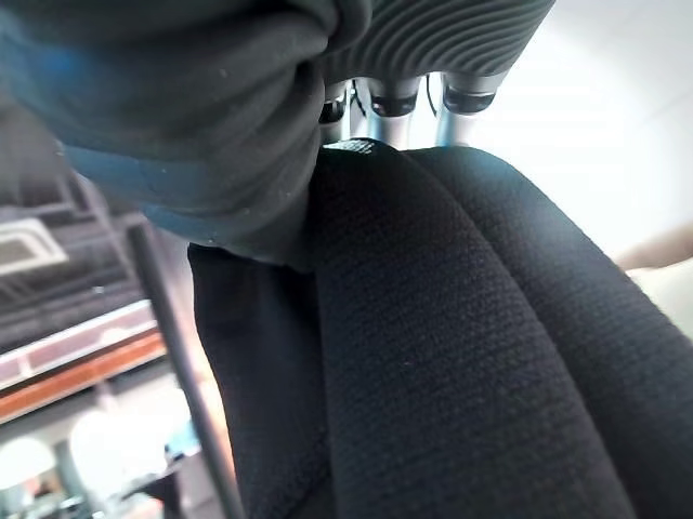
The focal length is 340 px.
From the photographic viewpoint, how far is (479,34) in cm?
8.3

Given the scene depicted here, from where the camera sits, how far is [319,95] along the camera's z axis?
65 mm

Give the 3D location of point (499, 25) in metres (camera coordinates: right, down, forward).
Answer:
(0.040, -0.059, 0.081)

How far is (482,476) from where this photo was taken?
47 millimetres

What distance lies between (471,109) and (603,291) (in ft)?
0.289

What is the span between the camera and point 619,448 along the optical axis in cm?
5.4

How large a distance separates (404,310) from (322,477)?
0.126 ft

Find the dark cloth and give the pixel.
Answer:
(455,358)

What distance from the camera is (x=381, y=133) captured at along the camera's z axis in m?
0.143

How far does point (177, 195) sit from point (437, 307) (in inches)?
1.97

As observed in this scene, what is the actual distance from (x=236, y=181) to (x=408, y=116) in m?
0.104

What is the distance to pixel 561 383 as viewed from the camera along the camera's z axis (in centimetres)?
5.5

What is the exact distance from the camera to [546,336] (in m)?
0.060

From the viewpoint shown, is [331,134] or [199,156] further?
[331,134]

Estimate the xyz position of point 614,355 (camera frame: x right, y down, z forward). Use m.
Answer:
(0.051, 0.014, 0.061)

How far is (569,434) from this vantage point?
5.0 cm

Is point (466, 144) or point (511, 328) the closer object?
point (511, 328)

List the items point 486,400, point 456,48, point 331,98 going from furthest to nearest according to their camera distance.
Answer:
1. point 331,98
2. point 456,48
3. point 486,400
